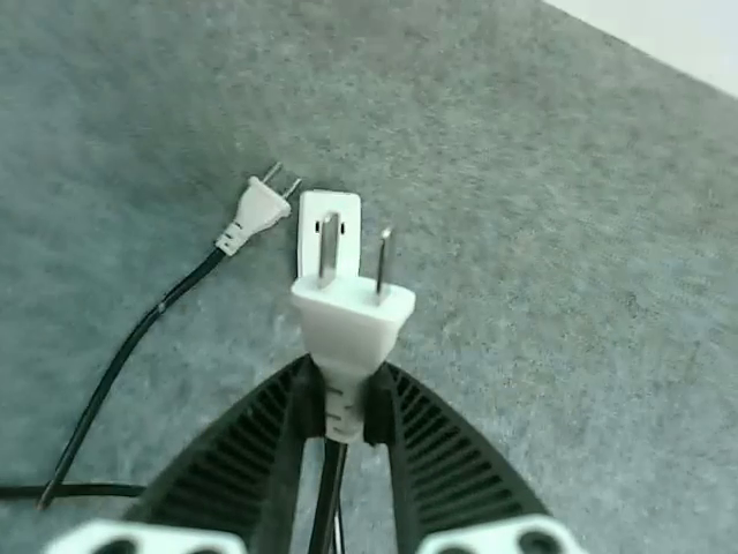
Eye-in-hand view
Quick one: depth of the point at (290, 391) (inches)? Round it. 4 in.
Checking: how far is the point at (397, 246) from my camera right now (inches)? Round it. 11 in.
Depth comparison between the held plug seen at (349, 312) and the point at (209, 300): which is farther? The point at (209, 300).
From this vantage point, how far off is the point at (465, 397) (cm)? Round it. 25 cm.
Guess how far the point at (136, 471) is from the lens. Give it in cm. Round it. 22 cm.
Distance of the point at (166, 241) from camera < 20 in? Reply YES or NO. YES.
